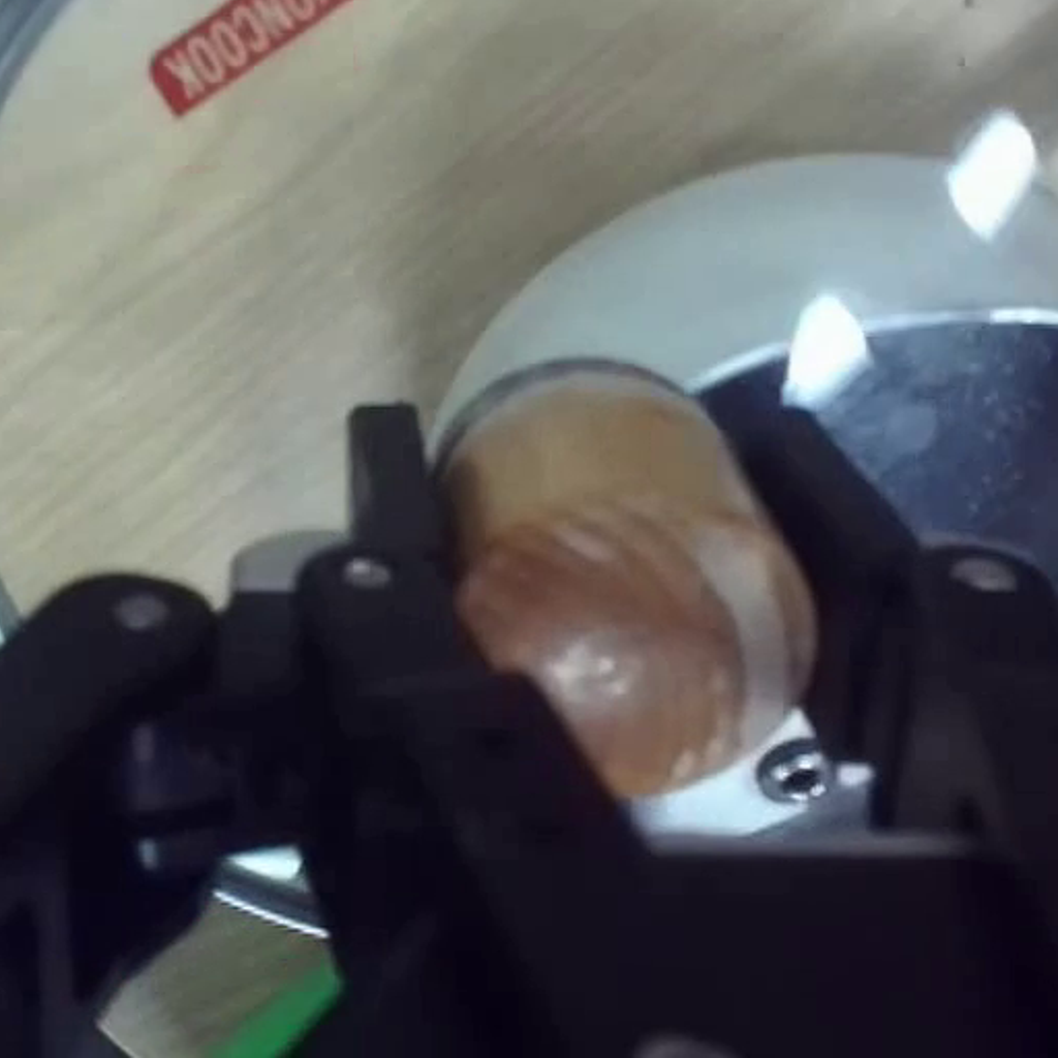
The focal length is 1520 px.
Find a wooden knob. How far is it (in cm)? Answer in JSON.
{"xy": [637, 600], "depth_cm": 12.8}
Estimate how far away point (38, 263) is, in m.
0.310
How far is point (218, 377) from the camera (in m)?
0.316
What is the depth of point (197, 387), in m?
0.317
